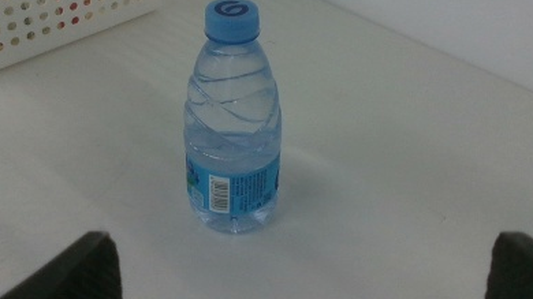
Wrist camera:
Tell me whether the jaws would still fall short of the blue cap once pushed 4.8 inches along their axis.
yep
For alignment with the blue cap, how should the TCP move sideways and vertically in the tool frame (inches)?
1.2 inches to the left; 0.2 inches up
